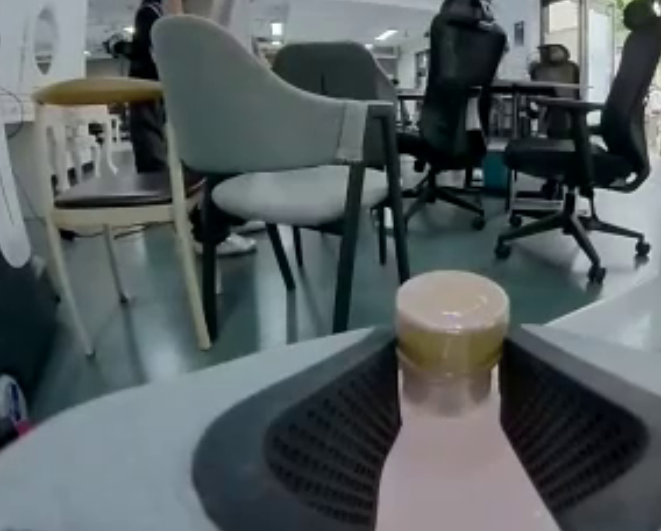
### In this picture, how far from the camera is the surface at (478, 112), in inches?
Around 56.7in

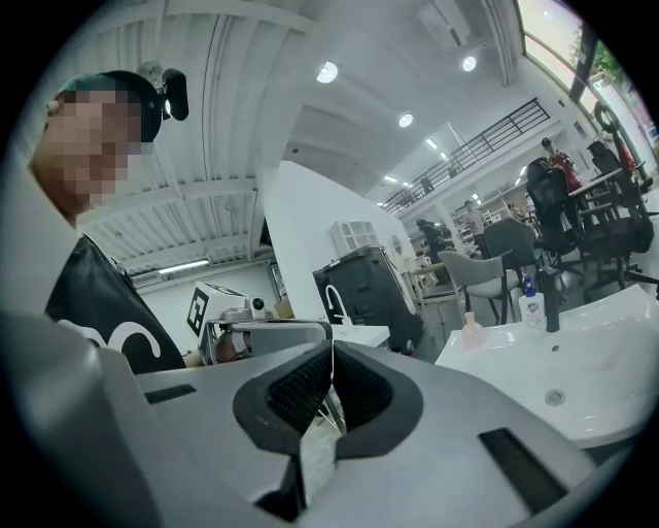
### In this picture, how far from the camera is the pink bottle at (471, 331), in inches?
Around 14.7in

